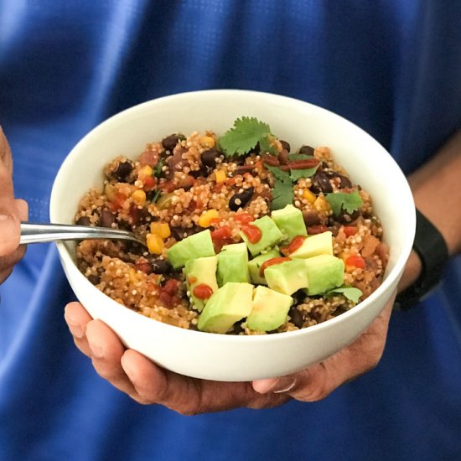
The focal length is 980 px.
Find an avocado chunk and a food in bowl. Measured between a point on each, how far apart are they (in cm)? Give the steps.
Avocado chunk: pixel (200, 277), depth ≈ 41.8 cm
Food in bowl: pixel (234, 232), depth ≈ 43.6 cm
Offset across the image ≈ 2.4 cm
Depth offset = 43.6 - 41.8 = 1.8 cm
Straight-line distance = sqrt(offset across the image^2 + depth offset^2) = sqrt(2.4^2 + 1.8^2) = 3.0 cm
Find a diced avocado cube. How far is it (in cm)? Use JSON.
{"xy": [226, 308], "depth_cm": 40.2}
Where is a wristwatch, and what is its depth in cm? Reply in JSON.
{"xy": [428, 261], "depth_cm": 55.6}
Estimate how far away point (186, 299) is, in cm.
42.5
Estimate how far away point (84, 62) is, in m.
0.521
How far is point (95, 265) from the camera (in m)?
0.433
